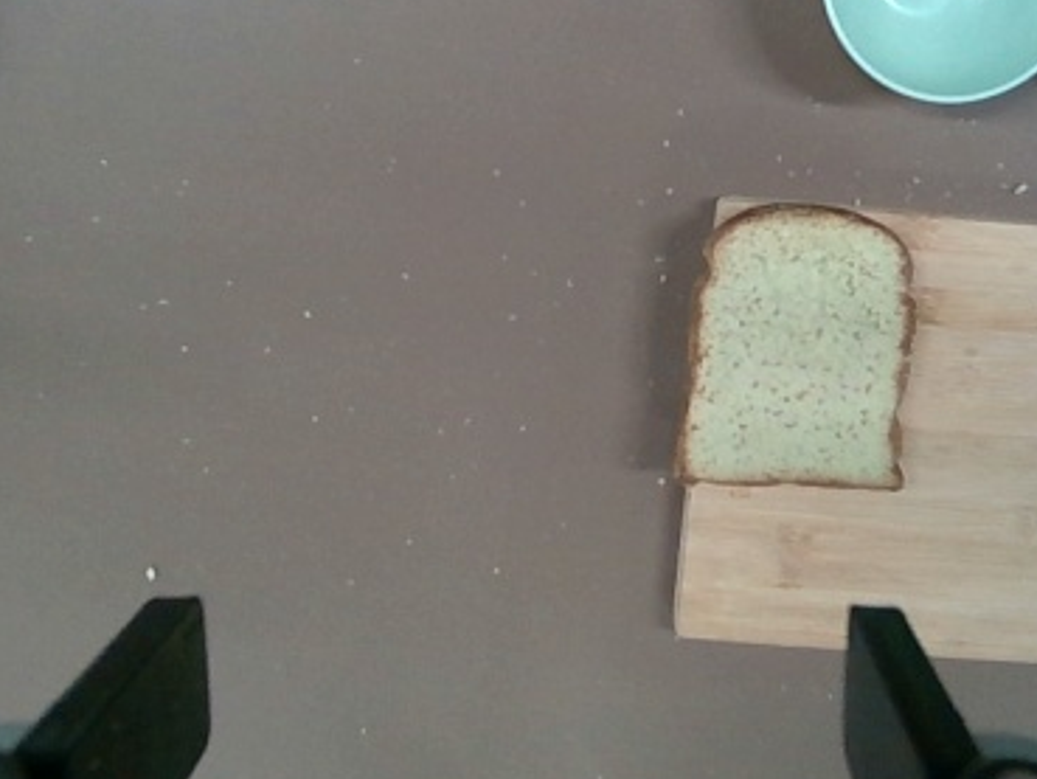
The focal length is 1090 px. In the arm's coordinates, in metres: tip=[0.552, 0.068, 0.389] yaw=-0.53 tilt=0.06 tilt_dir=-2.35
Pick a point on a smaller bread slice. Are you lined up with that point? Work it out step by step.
Smaller bread slice: pixel (805, 299)
Where the gripper would land: (590, 219)
Offset right in the picture ≈ 0.103 m
Offset up in the picture ≈ -0.036 m
Picture right, in the arm's axes = (cos(yaw), sin(yaw)) = (cos(-0.53), sin(-0.53)) = (0.863, -0.506)
Picture up, in the arm's axes = (-sin(yaw), cos(yaw)) = (0.506, 0.863)
Move = offset right × picture right + offset up × picture up = 0.103 × (0.863, -0.506) + (-0.036) × (0.506, 0.863) = (0.071, -0.083) m
Goal = tip + move = (0.552, 0.068) + (0.071, -0.083) = (0.623, -0.015) m
Length of the move = √(0.071² + (-0.083)²) = 0.109 m
Lined up (within 0.02 m)? 0.109 ≥ 0.02, so no
